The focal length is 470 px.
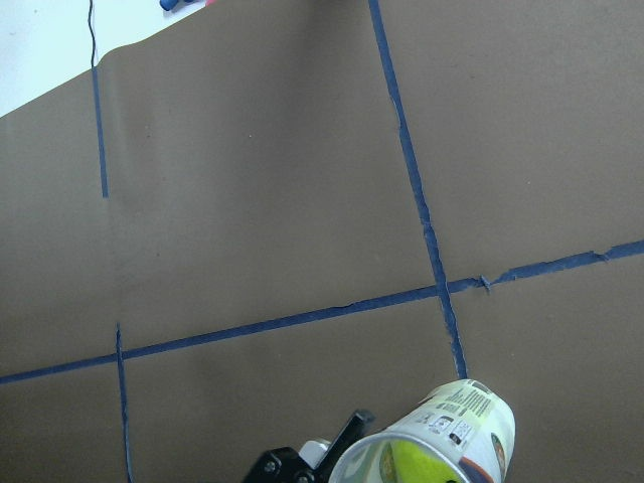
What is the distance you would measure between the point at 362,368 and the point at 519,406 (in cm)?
14.0

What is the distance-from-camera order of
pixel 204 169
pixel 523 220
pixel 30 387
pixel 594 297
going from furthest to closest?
pixel 30 387
pixel 204 169
pixel 523 220
pixel 594 297

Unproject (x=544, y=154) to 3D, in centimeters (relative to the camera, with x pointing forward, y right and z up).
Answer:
(40.4, 19.3, 7.4)

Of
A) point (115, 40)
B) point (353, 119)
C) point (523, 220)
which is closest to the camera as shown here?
point (523, 220)

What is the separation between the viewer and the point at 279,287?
0.496m

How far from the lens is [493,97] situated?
16.83 inches

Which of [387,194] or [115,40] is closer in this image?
[387,194]

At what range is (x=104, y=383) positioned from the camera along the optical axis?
1.904 ft

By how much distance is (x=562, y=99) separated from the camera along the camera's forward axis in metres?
0.403

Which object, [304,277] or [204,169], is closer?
[304,277]

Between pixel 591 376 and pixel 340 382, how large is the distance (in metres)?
0.217

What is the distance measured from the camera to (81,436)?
58.7 cm

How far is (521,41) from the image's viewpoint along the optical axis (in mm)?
423

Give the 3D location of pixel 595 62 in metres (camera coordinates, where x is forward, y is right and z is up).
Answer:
(0.396, 0.232, 0.151)

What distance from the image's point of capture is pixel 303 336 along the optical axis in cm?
47.7

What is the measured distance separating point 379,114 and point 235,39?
216 millimetres

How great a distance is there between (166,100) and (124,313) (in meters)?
0.275

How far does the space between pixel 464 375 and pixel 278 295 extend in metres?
0.201

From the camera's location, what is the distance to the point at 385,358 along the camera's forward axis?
44.0cm

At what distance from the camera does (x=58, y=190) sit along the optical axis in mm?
657

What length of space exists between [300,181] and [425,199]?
0.137 meters

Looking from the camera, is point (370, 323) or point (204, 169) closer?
point (370, 323)

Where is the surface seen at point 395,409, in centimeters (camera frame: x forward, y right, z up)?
(43.0, 6.7, -15.6)
